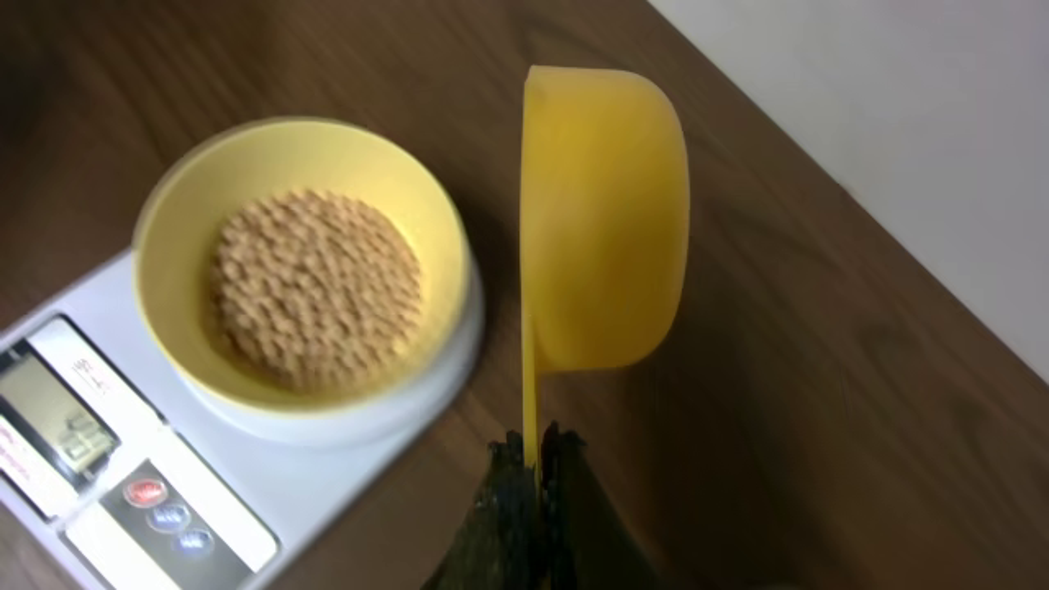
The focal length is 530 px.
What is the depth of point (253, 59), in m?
0.310
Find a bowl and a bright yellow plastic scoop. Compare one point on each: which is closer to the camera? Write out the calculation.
Bowl: at (274, 156), depth ≈ 22.3 cm
Bright yellow plastic scoop: at (602, 146), depth ≈ 9.6 cm
Depths: 9.6 < 22.3
Answer: bright yellow plastic scoop
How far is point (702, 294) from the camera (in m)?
0.349
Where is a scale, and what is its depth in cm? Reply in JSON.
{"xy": [169, 502], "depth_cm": 22.2}
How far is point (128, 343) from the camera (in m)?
0.231
